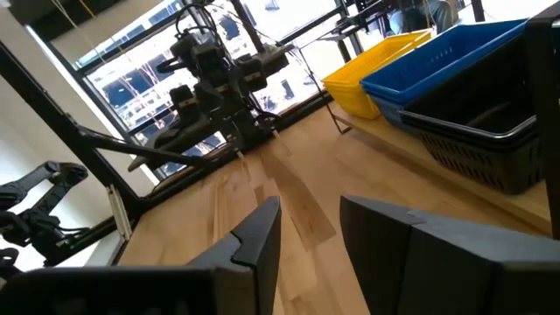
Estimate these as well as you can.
**Question:** Is the black basket at pixel column 477, row 134 inside 8.7 cm of the manipulator's finger tips?
A) Yes
B) No
**Answer:** B

**Question:** Work out how far the gripper fingertips are from the blue basket at pixel column 423, row 69.
A) 21.2 cm
B) 35.7 cm
**Answer:** B

**Question:** From where the fingers are now, what move reaches the yellow basket at pixel column 343, row 87? Give all three directions.
A) left by 7.9 cm, up by 0.5 cm and forward by 36.1 cm
B) right by 7.9 cm, up by 0.5 cm and forward by 36.1 cm
**Answer:** B

